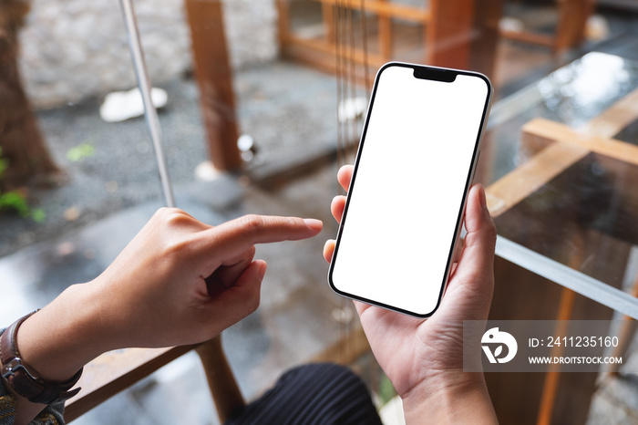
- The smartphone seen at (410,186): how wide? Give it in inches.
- Approx. 2.6 in.
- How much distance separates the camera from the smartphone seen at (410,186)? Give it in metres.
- Approx. 0.410 m.
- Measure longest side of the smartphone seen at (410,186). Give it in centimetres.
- Approx. 14.3 cm.
